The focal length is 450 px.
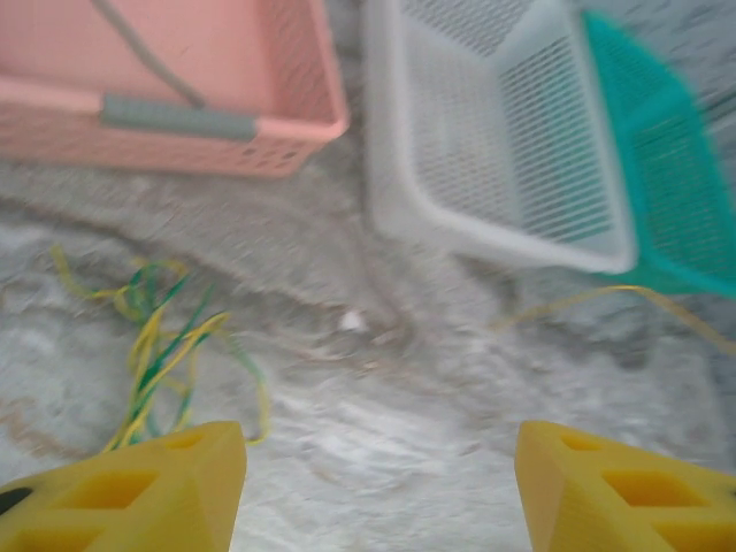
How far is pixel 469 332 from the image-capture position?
41.8 centimetres

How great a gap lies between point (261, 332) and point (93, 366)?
10.1 cm

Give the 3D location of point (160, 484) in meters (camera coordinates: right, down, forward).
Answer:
(-0.031, 0.031, 0.066)

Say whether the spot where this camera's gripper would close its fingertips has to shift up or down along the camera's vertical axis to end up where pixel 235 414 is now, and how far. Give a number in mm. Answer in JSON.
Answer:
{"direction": "down", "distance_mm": 53}

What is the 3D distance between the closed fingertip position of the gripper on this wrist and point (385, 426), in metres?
0.261

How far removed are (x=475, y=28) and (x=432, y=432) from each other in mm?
456

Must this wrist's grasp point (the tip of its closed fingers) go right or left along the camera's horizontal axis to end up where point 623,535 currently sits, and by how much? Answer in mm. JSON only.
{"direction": "right", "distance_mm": 29}

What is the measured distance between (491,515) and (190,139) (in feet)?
1.180

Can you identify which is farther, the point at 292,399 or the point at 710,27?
the point at 710,27

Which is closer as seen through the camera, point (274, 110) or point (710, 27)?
point (274, 110)

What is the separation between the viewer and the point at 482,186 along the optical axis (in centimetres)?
48.9

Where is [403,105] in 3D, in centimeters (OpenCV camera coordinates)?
(2.0, -11.6, 30.4)

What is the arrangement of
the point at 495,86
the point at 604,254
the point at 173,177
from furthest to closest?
1. the point at 495,86
2. the point at 604,254
3. the point at 173,177

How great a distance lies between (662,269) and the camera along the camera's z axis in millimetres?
444

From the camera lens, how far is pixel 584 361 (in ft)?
1.628

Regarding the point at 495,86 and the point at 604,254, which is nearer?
the point at 604,254

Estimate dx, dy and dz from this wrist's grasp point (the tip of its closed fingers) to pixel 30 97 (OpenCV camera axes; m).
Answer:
(-0.158, -0.117, 0.111)

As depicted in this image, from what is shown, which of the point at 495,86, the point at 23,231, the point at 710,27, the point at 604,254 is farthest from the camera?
the point at 710,27

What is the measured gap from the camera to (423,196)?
0.288 metres

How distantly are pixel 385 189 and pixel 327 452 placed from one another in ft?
0.643

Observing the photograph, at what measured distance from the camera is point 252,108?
14.30 inches

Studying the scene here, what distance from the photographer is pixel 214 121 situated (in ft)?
0.821

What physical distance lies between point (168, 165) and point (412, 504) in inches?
11.67

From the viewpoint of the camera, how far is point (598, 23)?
563 millimetres

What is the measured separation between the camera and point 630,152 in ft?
2.334

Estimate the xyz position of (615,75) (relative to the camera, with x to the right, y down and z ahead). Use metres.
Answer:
(0.346, -0.288, 0.637)

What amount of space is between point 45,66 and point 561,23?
50.7 cm
